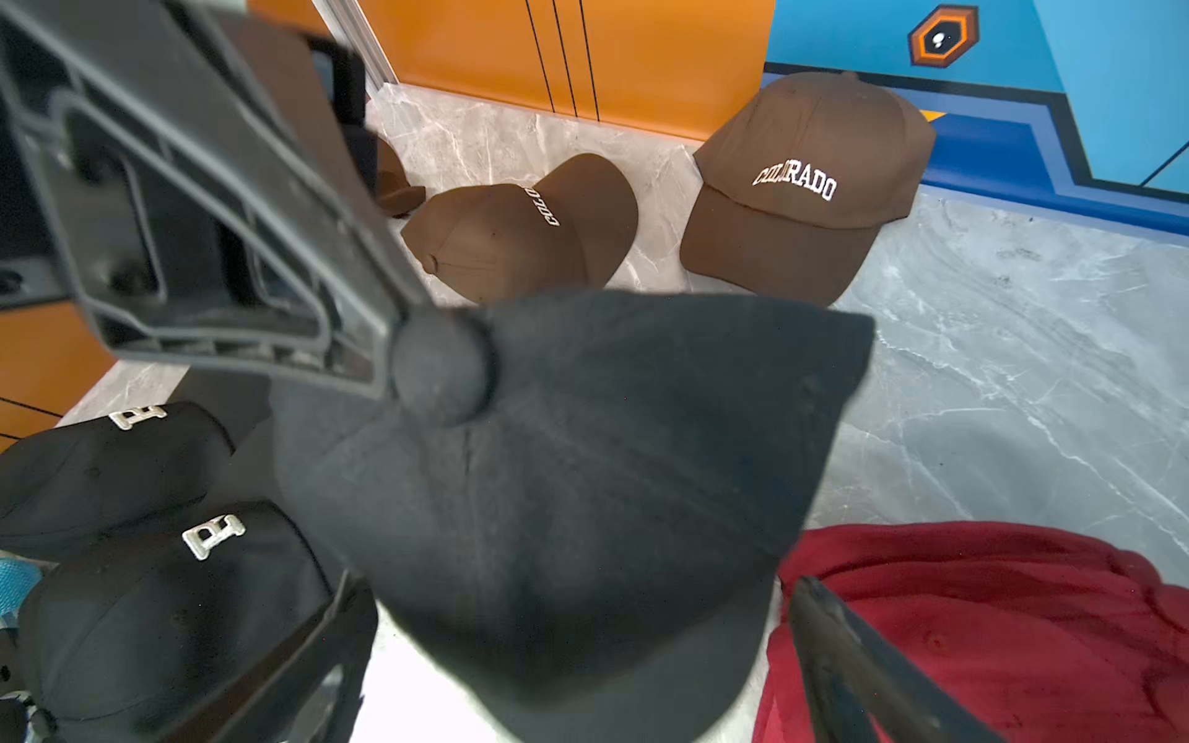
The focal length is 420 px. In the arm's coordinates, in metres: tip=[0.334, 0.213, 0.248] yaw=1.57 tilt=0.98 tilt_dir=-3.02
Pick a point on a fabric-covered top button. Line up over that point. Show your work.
Fabric-covered top button: pixel (441, 366)
Where the gripper would land: (644, 609)
Offset right in the image ≈ -0.010 m
Offset up in the image ≈ 0.026 m
Image right, in the arm's axes = (cos(yaw), sin(yaw)) = (cos(1.57), sin(1.57)) = (0.001, 1.000)
Image up, in the arm's axes = (-sin(yaw), cos(yaw)) = (-1.000, 0.001)
Move = offset right × image right + offset up × image up = -0.010 × (0.001, 1.000) + 0.026 × (-1.000, 0.001) = (-0.026, -0.010) m
Goal = tip + move = (0.334, 0.213) + (-0.026, -0.010) = (0.308, 0.203) m
Length of the move = √((-0.026)² + (-0.010)²) = 0.028 m
Lined up already (within 0.02 m)? 0.028 ≥ 0.02, so no
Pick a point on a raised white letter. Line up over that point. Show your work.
Raised white letter: pixel (212, 534)
Where the gripper would land: (644, 609)
Offset right in the image ≈ -0.305 m
Offset up in the image ≈ 0.042 m
Image right, in the arm's axes = (cos(yaw), sin(yaw)) = (cos(1.57), sin(1.57)) = (0.001, 1.000)
Image up, in the arm's axes = (-sin(yaw), cos(yaw)) = (-1.000, 0.001)
Move = offset right × image right + offset up × image up = -0.305 × (0.001, 1.000) + 0.042 × (-1.000, 0.001) = (-0.042, -0.305) m
Goal = tip + move = (0.334, 0.213) + (-0.042, -0.305) = (0.292, -0.092) m
Length of the move = √((-0.042)² + (-0.305)²) = 0.308 m
Lined up already (within 0.02 m)? 0.308 ≥ 0.02, so no
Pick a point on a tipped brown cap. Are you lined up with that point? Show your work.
Tipped brown cap: pixel (522, 232)
Where the gripper would land: (644, 609)
Offset right in the image ≈ -0.084 m
Offset up in the image ≈ 0.270 m
Image right, in the arm's axes = (cos(yaw), sin(yaw)) = (cos(1.57), sin(1.57)) = (0.001, 1.000)
Image up, in the arm's axes = (-sin(yaw), cos(yaw)) = (-1.000, 0.001)
Move = offset right × image right + offset up × image up = -0.084 × (0.001, 1.000) + 0.270 × (-1.000, 0.001) = (-0.270, -0.084) m
Goal = tip + move = (0.334, 0.213) + (-0.270, -0.084) = (0.064, 0.129) m
Length of the move = √((-0.270)² + (-0.084)²) = 0.283 m
Lined up (within 0.02 m)? 0.283 ≥ 0.02, so no
